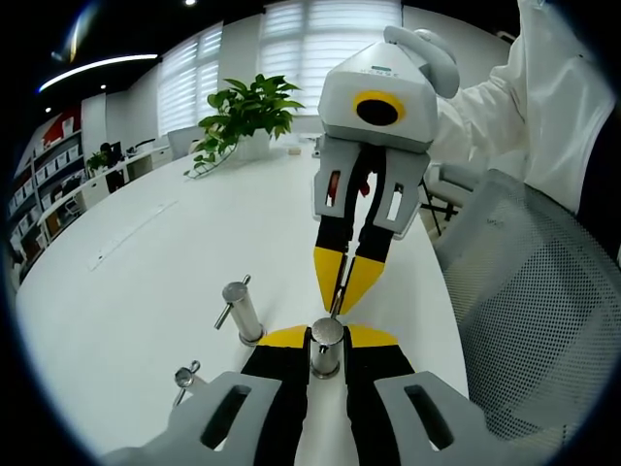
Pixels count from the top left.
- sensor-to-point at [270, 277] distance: 9.3 in
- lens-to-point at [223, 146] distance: 23.5 in
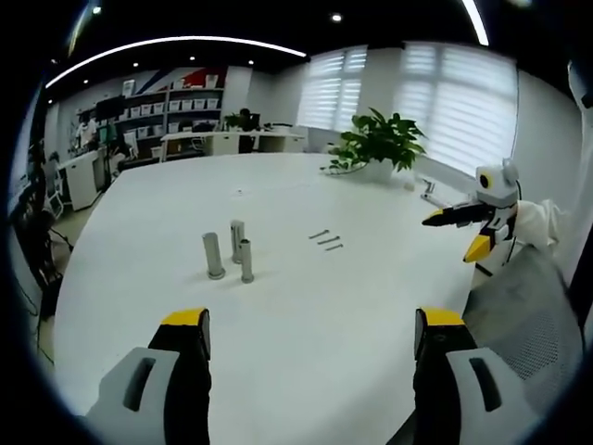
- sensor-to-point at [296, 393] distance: 5.3 in
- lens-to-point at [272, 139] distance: 129.9 in
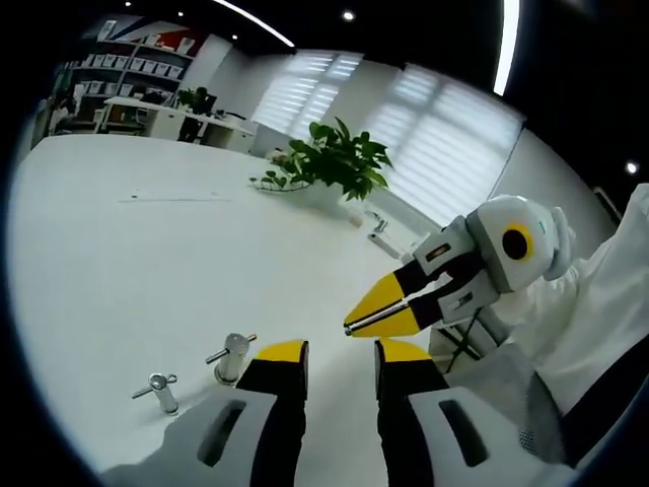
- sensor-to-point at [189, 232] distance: 11.8 in
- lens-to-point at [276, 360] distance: 3.2 in
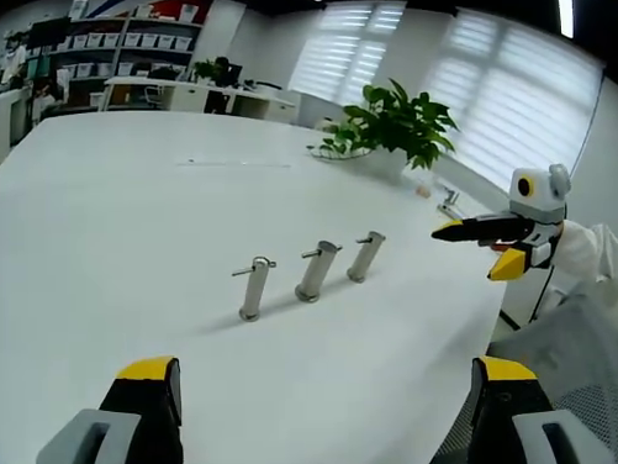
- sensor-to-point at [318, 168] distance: 28.2 in
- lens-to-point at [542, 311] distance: 46.3 in
